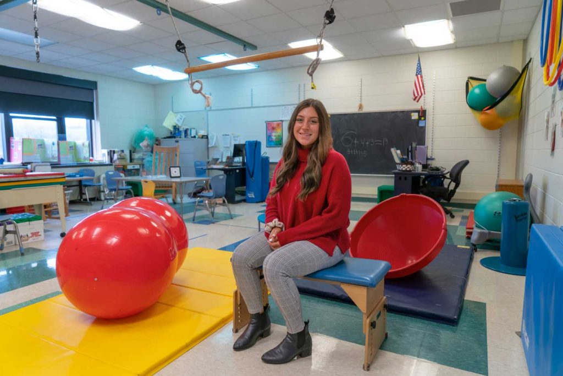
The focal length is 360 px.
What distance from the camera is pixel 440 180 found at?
642cm

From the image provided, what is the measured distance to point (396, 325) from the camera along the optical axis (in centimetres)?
227

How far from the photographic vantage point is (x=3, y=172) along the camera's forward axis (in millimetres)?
4309

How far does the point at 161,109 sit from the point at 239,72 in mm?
2859

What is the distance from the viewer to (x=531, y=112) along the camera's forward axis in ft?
17.1

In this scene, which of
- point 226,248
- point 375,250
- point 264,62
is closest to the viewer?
point 375,250

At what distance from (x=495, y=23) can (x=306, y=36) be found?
3.01 metres

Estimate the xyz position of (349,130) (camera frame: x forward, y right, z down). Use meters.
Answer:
(8.11, 1.54, -1.30)

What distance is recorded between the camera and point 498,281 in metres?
3.01

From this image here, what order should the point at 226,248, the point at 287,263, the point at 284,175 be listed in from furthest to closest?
the point at 226,248, the point at 284,175, the point at 287,263

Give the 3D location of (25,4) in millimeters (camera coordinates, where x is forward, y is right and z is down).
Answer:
(4887, -3480, -2497)

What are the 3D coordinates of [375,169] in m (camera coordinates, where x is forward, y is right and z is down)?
(7.95, 2.09, -0.40)

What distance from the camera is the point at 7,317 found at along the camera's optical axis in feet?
7.55

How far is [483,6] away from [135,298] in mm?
5652

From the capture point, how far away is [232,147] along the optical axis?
31.0ft

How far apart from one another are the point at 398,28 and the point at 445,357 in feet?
18.0

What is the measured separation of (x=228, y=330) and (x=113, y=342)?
2.11ft

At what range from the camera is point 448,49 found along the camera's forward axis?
7051 millimetres

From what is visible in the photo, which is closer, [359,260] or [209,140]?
[359,260]

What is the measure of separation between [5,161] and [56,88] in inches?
77.2

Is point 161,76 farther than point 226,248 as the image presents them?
Yes

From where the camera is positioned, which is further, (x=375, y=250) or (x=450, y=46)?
(x=450, y=46)

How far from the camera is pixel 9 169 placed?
4.33m
